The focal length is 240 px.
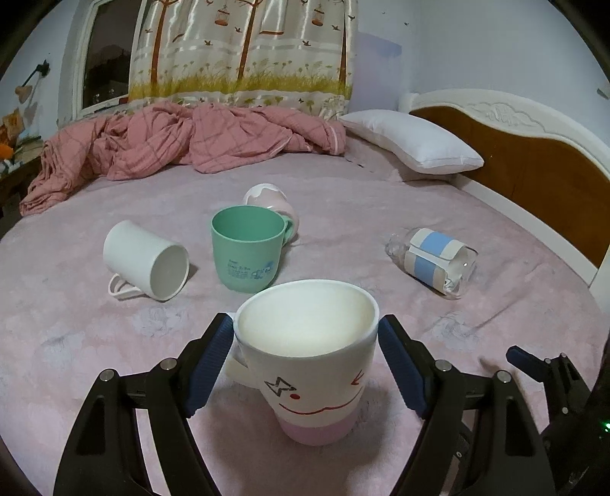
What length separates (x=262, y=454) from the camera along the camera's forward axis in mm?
124

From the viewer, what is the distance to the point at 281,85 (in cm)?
93.9

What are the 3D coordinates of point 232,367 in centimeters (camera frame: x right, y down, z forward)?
(-4.7, 7.5, 13.9)

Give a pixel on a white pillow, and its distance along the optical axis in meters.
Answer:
(412, 141), 0.688 meters

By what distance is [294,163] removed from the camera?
0.842 meters

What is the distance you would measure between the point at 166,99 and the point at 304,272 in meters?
1.139

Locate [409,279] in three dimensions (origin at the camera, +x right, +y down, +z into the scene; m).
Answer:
(0.158, 0.037, 0.325)

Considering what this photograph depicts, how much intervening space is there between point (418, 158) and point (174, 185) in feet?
2.544

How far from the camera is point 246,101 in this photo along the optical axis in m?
0.969

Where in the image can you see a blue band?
[425,270]

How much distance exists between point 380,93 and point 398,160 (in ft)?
2.288

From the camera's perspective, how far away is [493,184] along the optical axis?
72.1cm

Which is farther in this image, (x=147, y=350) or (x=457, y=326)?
(x=457, y=326)

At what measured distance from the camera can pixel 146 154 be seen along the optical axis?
0.653m

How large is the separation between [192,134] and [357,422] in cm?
100.2

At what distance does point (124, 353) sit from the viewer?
174 millimetres

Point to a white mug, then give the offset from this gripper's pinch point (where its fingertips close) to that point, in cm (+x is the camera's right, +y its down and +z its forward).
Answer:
(147,260), offset (-17.3, -2.9, 8.8)

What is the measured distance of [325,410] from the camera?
107mm

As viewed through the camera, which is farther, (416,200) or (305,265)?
(416,200)

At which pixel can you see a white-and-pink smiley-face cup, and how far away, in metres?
(313, 359), 0.088 metres

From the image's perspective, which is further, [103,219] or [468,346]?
[103,219]

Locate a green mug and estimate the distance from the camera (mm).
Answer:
[248,248], 242 mm

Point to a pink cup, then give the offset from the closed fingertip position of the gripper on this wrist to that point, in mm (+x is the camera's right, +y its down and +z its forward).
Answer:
[269,198], offset (-53, -121, 223)
